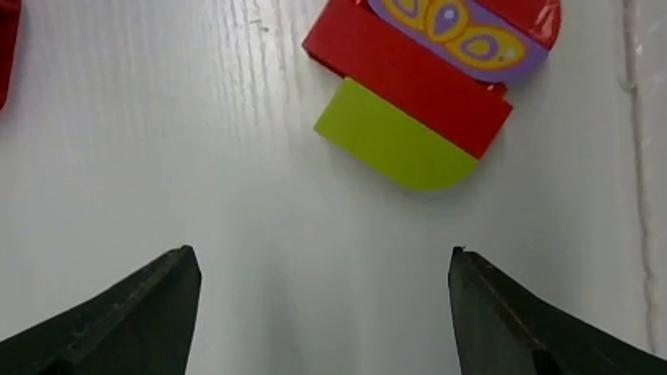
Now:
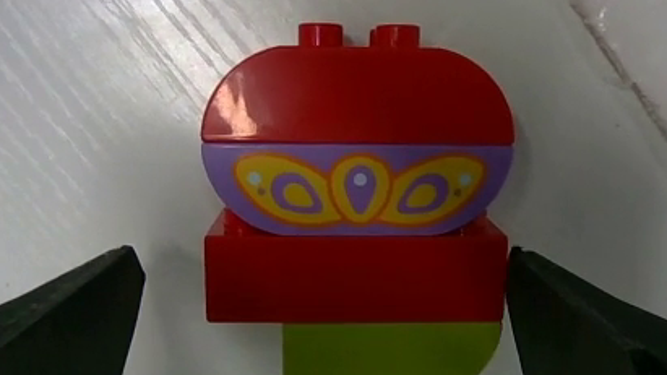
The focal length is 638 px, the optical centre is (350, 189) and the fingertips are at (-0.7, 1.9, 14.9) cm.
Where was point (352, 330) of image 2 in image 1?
[386, 108]
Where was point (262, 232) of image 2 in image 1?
[370, 10]
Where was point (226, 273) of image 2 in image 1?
[333, 21]
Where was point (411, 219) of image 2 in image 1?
[464, 58]
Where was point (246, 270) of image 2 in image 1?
[346, 27]
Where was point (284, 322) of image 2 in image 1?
[350, 77]
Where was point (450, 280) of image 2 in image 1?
[464, 111]
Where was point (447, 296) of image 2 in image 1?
[456, 121]
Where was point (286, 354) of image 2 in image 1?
[336, 99]
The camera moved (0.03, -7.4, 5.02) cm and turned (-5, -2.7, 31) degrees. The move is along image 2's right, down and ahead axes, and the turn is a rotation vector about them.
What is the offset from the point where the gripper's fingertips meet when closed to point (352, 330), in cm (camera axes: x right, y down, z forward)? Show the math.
In image 1: (386, 108)
Lens distortion: small
Without the rotation = (386, 108) rotated by (5, 2.7, -31) degrees = (353, 38)
Disparity in y = 38 - 330 = -292 px
Pixels from centre = 38 - 189 = -151 px
Depth = (focal length * move down - pixels from centre * move ahead) / disparity = (638 * (-7.4) - (-151) * 5.02) / (-292) = (-4721.2 - (-758.02)) / (-292) = -3963.18 / (-292) = 13.6 cm
Right of the camera = (x - centre x) * depth / focal length = (352 - 350) * 13.6 / 638 = 0.0 cm
Down from the camera = (y - centre y) * depth / focal length = (330 - 189) * 13.6 / 638 = 3.0 cm
From the fingertips = (right, down, depth) - fingertips = (0.0, 3.0, 13.6) - (-0.7, 1.9, 14.9) = (0.7, 1.1, -1.3) cm
Between the fingers? yes
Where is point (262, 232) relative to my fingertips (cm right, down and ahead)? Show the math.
In image 1: (370, 10)
Lens distortion: small
Without the rotation = (370, 10) rotated by (5, 2.7, -31) degrees = (287, -41)
Disparity in y = -41 - 232 = -273 px
Pixels from centre = -41 - 189 = -230 px
Depth = (focal length * move down - pixels from centre * move ahead) / disparity = (638 * (-7.4) - (-230) * 5.02) / (-273) = (-4721.2 - (-1154.6)) / (-273) = -3566.6 / (-273) = 13.1 cm
Right of the camera = (x - centre x) * depth / focal length = (262 - 350) * 13.1 / 638 = -1.8 cm
Down from the camera = (y - centre y) * depth / focal length = (232 - 189) * 13.1 / 638 = 0.9 cm
From the fingertips = (right, down, depth) - fingertips = (-1.8, 0.9, 13.1) - (-0.7, 1.9, 14.9) = (-1.1, -1.0, -1.8) cm
Between the fingers? no
